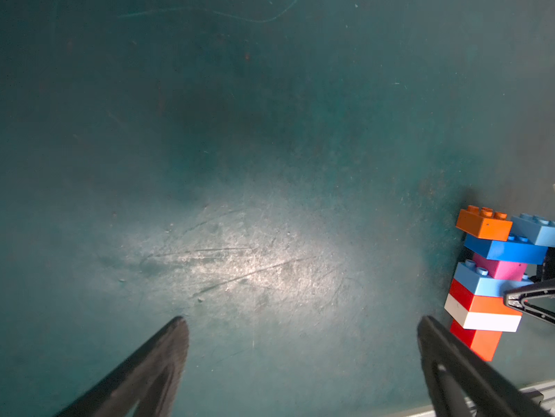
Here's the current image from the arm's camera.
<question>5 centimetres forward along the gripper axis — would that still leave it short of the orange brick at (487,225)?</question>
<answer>yes</answer>
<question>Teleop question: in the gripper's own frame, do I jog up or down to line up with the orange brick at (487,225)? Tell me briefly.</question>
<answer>You'd move down.</answer>
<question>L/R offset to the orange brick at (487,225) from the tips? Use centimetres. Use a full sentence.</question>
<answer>Seen from the wrist camera, the orange brick at (487,225) is offset from the fingertips by 17.6 centimetres to the right.</answer>
